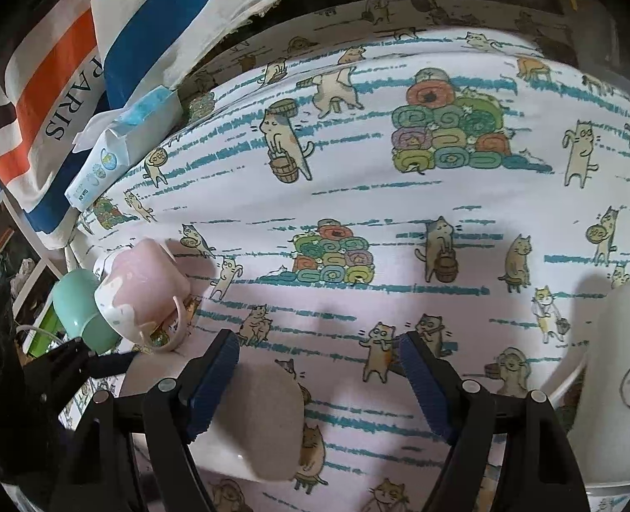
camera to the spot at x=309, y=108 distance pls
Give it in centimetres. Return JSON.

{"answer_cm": 12.8}

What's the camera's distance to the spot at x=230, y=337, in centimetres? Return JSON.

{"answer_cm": 10.4}

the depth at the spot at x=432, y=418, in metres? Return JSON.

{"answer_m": 0.070}

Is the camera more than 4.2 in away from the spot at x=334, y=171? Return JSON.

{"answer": true}

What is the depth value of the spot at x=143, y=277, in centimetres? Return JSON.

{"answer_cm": 20.5}

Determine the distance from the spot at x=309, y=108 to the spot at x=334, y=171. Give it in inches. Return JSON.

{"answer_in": 1.7}

